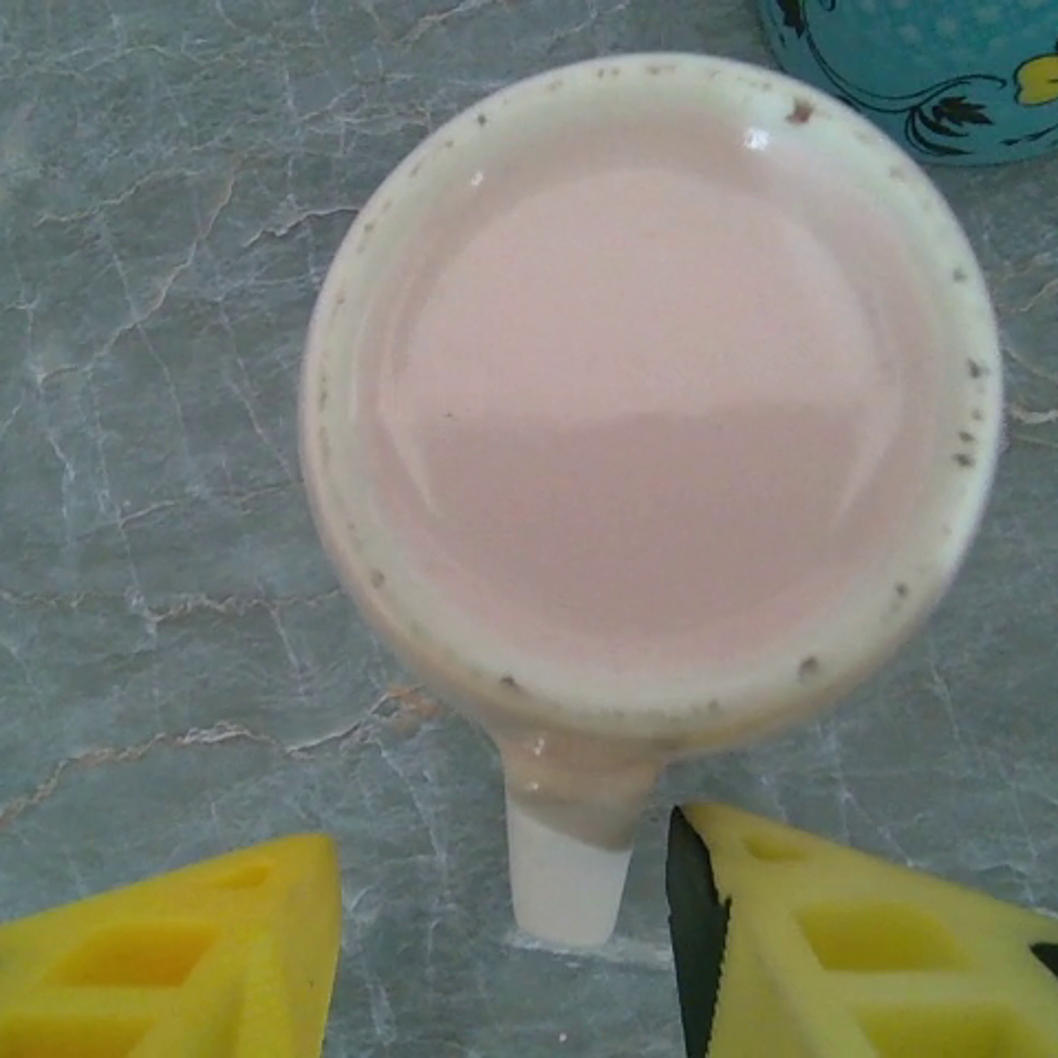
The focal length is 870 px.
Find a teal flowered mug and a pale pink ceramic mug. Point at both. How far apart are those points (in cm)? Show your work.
Teal flowered mug: at (977, 82), depth ≈ 13.5 cm
Pale pink ceramic mug: at (845, 474), depth ≈ 6.3 cm
Offset across the image ≈ 8.3 cm
Depth offset = 13.5 − 6.3 = 7.2 cm
Total distance = √(offset across the image² + depth offset²) = √(8.3² + 7.2²) = 11.0 cm
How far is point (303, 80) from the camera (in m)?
0.18
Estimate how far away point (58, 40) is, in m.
0.18
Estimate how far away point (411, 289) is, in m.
0.07
